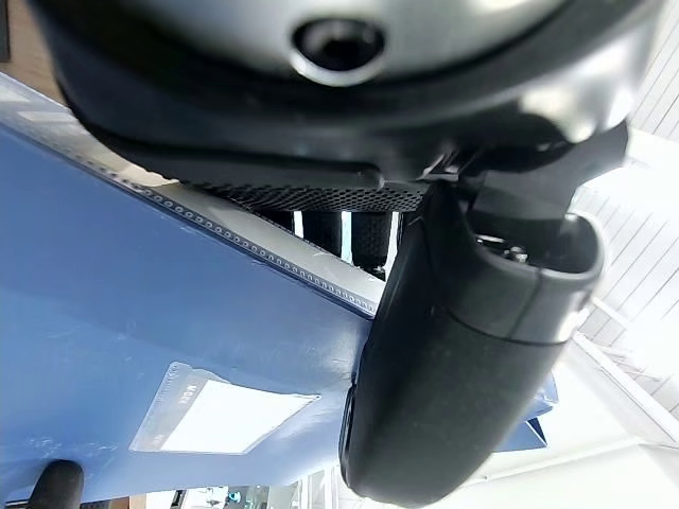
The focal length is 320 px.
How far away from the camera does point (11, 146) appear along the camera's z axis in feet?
0.222

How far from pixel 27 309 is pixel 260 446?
4.81 inches

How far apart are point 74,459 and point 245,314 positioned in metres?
0.123

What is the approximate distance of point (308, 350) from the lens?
11.6 cm

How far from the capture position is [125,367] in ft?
0.376

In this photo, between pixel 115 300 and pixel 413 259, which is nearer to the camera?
pixel 413 259

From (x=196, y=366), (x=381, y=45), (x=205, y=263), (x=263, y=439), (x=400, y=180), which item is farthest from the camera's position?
(x=263, y=439)

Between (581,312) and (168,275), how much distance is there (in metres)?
0.101

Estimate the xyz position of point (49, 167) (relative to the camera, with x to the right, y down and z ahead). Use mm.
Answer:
(-68, -23, 72)

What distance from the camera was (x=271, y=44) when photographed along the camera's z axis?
44 millimetres

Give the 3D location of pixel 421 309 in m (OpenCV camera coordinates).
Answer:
(0.013, 0.008, 0.063)

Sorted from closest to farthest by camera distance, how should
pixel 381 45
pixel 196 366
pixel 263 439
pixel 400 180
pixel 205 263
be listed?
pixel 381 45, pixel 400 180, pixel 205 263, pixel 196 366, pixel 263 439

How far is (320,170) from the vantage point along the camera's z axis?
6.1 cm

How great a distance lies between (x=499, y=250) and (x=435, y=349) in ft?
0.072

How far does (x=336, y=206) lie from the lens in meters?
0.099

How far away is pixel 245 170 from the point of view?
6.2 cm

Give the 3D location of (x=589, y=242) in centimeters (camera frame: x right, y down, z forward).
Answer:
(4.4, -0.5, 6.1)

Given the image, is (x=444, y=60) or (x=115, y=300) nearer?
(x=444, y=60)

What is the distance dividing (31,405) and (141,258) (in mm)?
83

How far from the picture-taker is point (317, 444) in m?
0.176

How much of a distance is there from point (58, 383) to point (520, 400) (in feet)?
0.480

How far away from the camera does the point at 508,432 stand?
7.3cm

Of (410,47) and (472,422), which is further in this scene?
(472,422)
